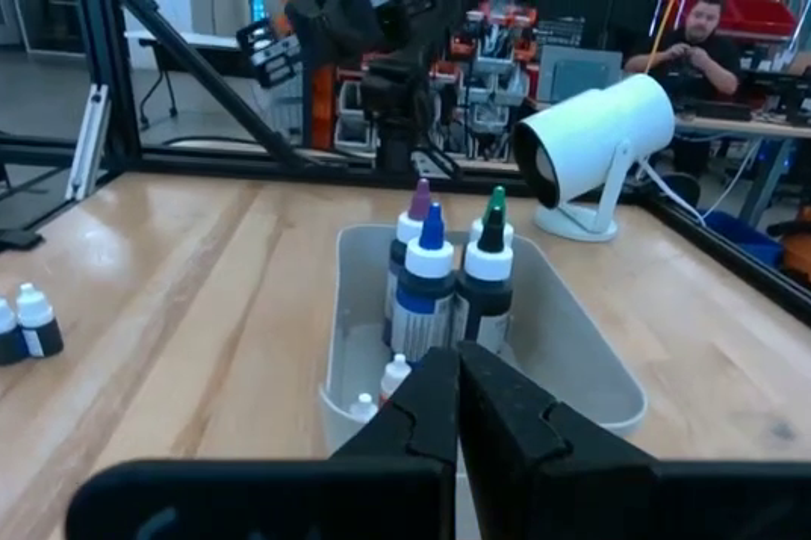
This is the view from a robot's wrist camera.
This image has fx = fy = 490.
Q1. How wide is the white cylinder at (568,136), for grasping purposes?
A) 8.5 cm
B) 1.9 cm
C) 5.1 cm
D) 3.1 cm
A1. A

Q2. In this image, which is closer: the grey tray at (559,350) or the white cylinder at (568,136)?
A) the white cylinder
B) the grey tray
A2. B

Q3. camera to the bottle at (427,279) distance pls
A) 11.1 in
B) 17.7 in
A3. A

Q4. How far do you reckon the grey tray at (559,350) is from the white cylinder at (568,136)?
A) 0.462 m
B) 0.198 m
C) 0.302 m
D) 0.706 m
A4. C

